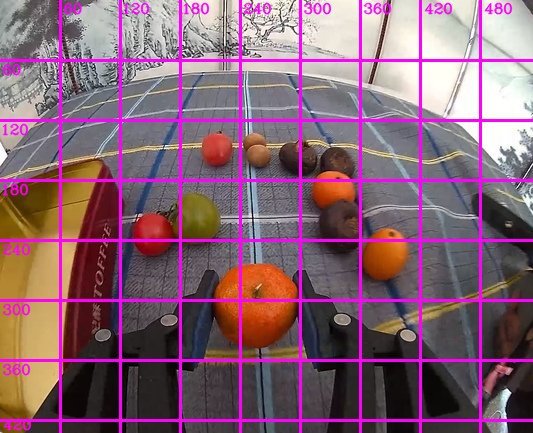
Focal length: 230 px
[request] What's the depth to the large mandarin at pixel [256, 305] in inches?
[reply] 3.4 in
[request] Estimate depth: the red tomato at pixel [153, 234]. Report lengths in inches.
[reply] 5.6 in
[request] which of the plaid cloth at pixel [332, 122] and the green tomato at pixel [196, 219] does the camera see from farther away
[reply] The plaid cloth
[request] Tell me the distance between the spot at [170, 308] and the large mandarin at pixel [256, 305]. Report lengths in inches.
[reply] 3.2 in
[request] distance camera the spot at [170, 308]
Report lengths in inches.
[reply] 5.3 in
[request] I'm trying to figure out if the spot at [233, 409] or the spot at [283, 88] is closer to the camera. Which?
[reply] The spot at [233, 409]
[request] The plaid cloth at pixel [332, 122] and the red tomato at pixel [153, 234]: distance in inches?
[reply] 11.6 in
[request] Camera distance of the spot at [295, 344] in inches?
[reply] 5.0 in
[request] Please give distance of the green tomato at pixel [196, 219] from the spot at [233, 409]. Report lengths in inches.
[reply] 5.0 in
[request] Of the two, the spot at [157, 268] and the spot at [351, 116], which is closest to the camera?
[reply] The spot at [157, 268]
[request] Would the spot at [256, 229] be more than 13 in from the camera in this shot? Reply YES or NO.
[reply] NO
